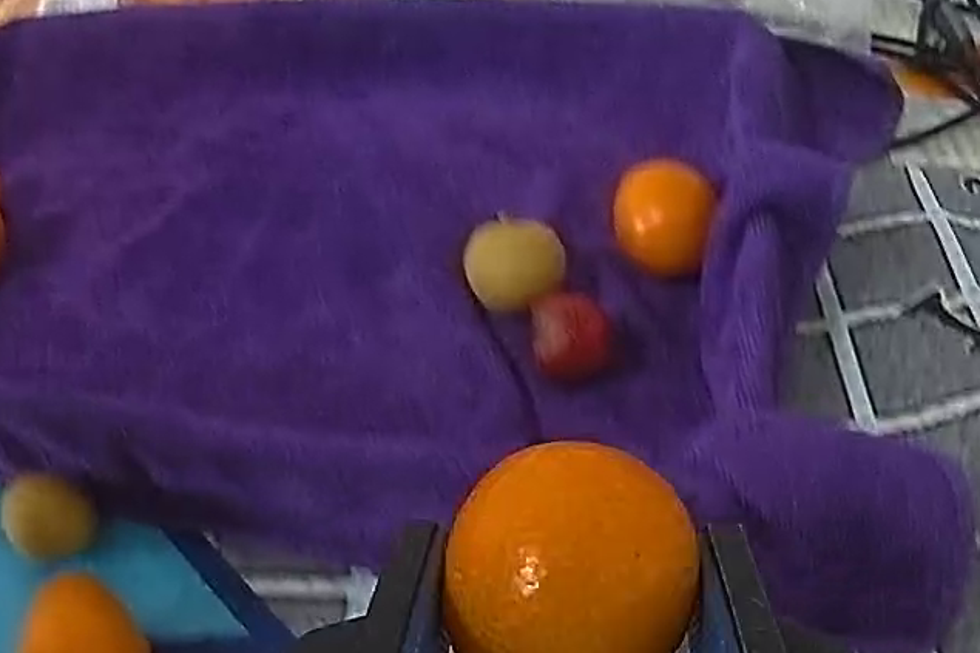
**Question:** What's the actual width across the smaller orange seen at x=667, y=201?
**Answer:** about 0.029m

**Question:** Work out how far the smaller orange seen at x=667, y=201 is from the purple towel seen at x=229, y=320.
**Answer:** about 0.133m

